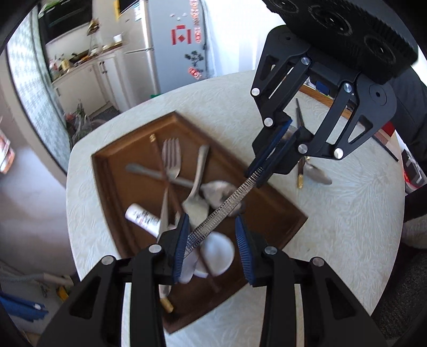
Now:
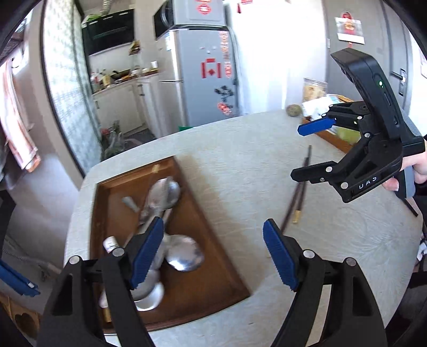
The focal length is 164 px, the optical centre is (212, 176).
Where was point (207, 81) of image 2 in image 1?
[177, 47]
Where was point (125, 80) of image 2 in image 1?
[84, 61]
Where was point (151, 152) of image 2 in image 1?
[141, 115]
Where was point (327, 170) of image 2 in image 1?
moved
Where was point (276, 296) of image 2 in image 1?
[317, 221]
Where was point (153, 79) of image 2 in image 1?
[117, 53]
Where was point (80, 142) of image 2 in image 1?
[49, 132]
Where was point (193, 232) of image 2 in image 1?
[228, 176]
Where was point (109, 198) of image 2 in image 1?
[110, 168]
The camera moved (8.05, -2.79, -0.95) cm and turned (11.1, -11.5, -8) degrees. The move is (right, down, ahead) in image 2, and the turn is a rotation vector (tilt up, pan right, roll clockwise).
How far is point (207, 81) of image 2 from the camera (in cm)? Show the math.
Same point in image 1: (177, 47)
Lens distortion: too large to triangulate
Depth ~ 84.5 cm
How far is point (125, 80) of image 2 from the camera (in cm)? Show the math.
Same point in image 1: (84, 61)
Lens distortion: too large to triangulate
Depth ~ 157.1 cm
